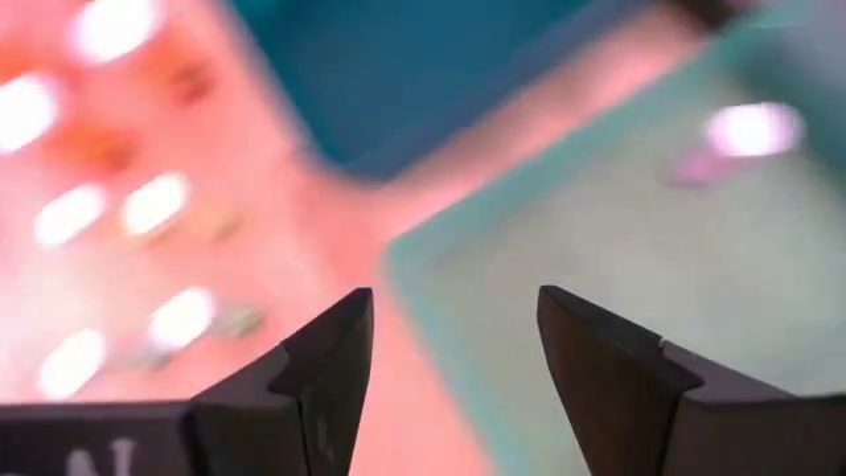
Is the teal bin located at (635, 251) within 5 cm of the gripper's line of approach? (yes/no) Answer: No.
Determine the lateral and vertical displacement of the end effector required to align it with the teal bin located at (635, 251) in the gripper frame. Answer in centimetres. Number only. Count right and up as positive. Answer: (11.7, -4.2)
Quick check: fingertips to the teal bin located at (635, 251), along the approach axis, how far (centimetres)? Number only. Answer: 14.2
